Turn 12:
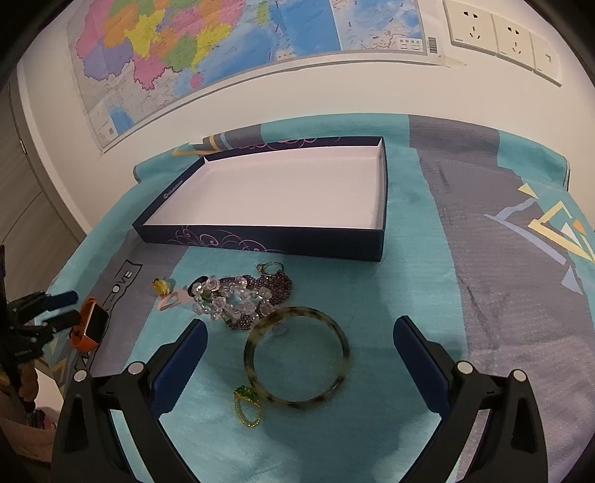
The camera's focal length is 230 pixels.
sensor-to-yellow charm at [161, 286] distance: 0.18 meters
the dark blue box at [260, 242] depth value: 0.19 meters
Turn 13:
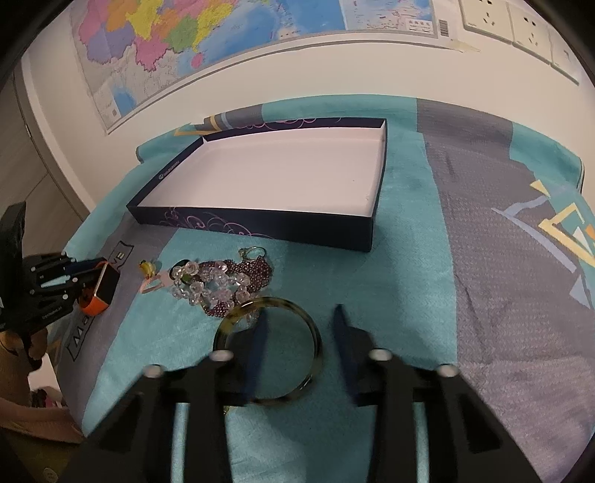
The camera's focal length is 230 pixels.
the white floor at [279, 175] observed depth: 0.24 meters
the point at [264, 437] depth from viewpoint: 0.09 meters
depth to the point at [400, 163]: 0.21 meters
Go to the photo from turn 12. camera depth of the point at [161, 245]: 0.25 meters
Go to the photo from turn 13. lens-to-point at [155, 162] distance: 0.43 meters
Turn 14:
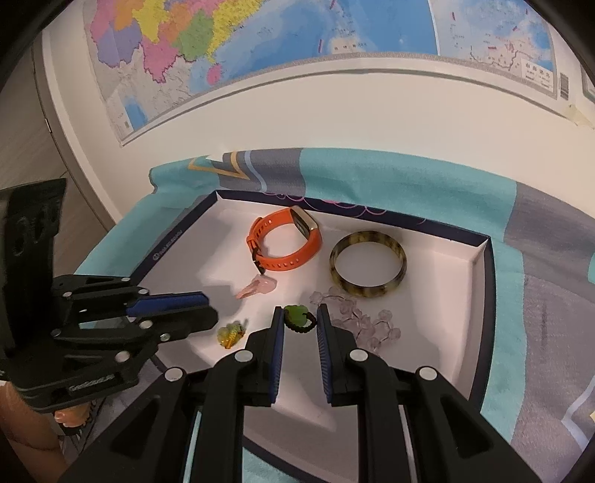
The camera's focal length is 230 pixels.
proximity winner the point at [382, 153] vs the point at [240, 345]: the point at [240, 345]
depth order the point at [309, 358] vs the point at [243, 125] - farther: the point at [243, 125]
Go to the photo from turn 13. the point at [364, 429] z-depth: 0.08 meters
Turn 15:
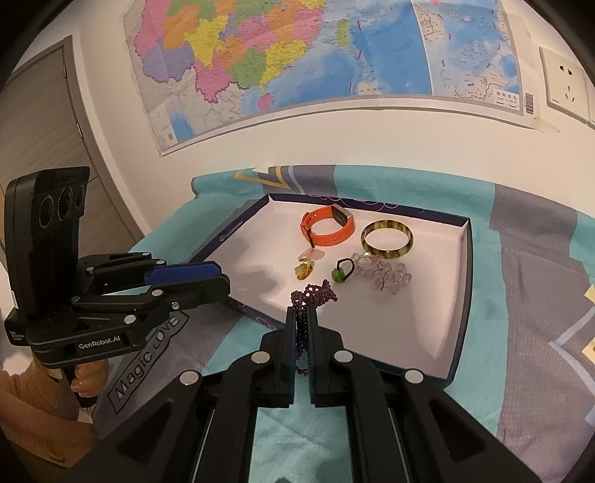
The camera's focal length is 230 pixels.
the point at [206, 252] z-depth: 0.29 meters
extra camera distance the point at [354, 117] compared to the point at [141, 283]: 0.14 meters
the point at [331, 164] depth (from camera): 0.36 meters
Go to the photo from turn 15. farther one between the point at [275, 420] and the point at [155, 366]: the point at [155, 366]
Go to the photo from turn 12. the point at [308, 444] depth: 0.09 meters
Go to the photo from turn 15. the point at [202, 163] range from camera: 0.55 meters
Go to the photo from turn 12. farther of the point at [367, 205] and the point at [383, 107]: the point at [383, 107]
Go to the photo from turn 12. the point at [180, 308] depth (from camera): 0.18 meters
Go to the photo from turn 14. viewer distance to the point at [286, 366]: 0.14 meters
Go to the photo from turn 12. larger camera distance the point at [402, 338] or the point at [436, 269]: the point at [436, 269]
